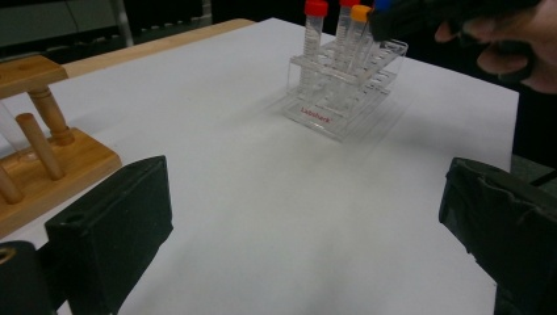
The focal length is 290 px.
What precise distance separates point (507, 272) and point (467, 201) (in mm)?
19

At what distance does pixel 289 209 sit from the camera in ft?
0.782

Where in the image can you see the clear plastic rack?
[342, 82]

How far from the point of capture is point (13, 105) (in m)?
0.312

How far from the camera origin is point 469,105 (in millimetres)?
409

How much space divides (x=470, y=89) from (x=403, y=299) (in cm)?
40.1

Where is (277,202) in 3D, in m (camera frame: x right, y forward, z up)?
(0.000, 0.242, -0.039)

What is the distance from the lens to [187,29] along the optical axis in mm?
2271

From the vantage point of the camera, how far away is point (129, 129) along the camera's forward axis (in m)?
0.301

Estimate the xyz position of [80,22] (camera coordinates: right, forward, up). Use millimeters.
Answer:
(-1013, 1454, 694)

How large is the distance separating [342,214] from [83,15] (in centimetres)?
178.0

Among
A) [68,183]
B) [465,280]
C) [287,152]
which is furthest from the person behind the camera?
[287,152]

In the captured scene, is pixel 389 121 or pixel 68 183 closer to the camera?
pixel 68 183

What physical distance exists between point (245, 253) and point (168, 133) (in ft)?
0.542

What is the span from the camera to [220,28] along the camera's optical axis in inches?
24.90

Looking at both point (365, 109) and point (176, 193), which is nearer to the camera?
point (176, 193)

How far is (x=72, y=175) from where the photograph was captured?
22.7 centimetres

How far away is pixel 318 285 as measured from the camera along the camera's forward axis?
19.0cm
